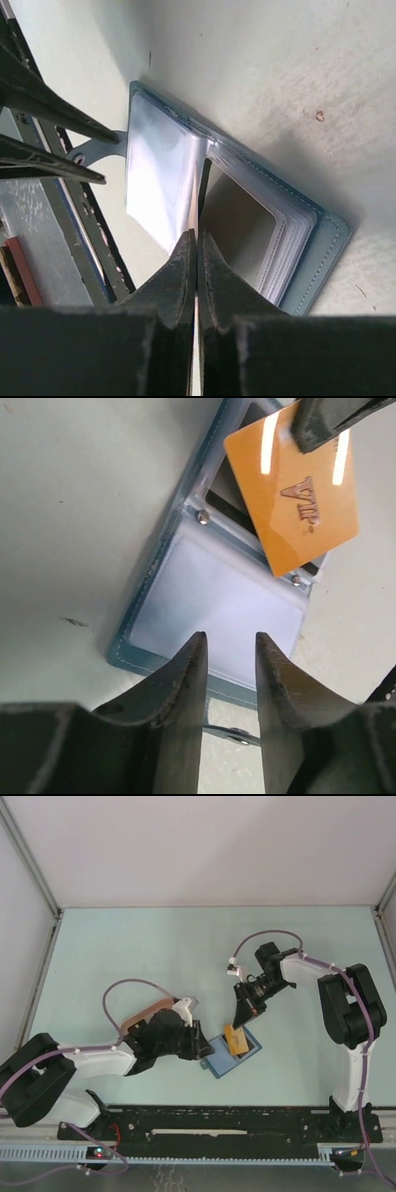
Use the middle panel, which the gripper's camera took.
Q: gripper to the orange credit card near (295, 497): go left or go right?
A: right
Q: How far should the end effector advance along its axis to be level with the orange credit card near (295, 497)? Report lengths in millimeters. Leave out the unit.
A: 62
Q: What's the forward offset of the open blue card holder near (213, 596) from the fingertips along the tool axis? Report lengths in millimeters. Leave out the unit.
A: 28
